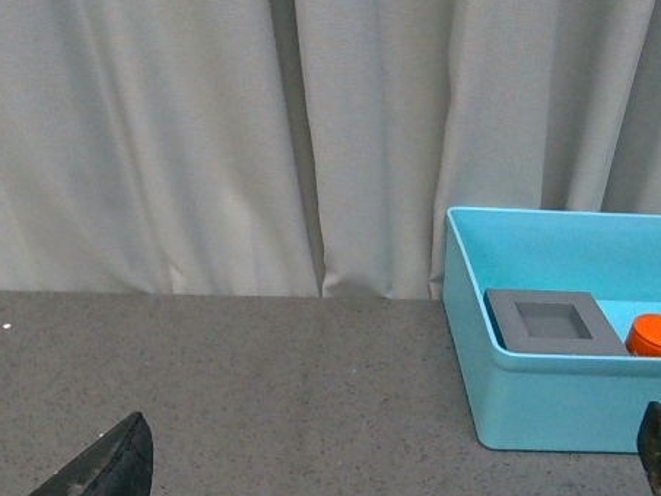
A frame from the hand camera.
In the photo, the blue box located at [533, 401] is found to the right of the gripper.
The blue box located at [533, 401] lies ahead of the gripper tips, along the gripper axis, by 0.250 m.
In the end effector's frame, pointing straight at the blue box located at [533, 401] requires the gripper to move down.
